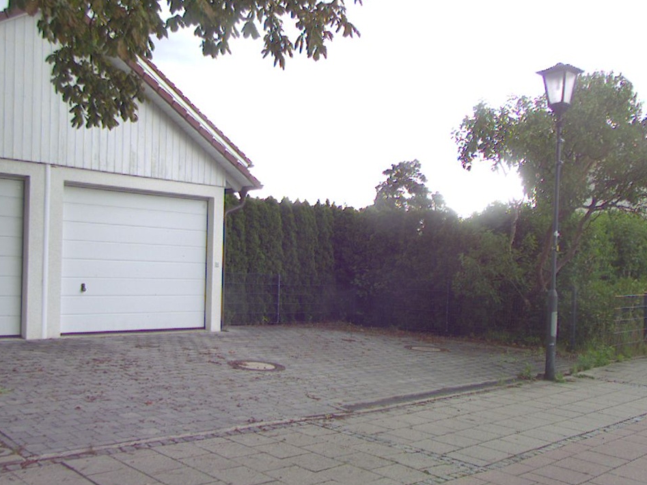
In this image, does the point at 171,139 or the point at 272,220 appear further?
the point at 272,220

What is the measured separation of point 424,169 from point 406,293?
41034 millimetres

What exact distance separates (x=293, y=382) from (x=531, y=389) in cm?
305

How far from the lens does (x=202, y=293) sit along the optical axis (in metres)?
11.8

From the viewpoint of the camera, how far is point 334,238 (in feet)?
54.1

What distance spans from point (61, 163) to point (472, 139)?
7822 mm

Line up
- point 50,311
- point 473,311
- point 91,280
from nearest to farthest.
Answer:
point 50,311 → point 91,280 → point 473,311

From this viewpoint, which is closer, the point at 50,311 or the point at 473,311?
the point at 50,311

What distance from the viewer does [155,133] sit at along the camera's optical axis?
1092 cm

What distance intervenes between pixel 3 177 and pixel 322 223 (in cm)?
823

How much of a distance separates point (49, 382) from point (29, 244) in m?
3.28

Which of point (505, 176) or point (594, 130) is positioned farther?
point (505, 176)

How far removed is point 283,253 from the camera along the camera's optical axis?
589 inches

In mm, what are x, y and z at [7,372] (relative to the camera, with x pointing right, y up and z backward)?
(-3425, -1353, -6958)

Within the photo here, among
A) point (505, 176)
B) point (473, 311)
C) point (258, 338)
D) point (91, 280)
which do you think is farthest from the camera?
point (505, 176)

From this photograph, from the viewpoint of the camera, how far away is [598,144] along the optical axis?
11.4 metres

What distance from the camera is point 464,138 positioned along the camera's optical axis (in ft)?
48.8

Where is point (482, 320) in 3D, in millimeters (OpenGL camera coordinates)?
(3172, -1545, -14230)

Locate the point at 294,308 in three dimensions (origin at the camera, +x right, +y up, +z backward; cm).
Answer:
(-65, -141, -1504)

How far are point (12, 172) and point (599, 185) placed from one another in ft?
29.0

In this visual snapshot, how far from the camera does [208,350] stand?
9.59 m

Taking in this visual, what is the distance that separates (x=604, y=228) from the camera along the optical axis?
15122 mm

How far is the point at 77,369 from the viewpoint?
738 centimetres
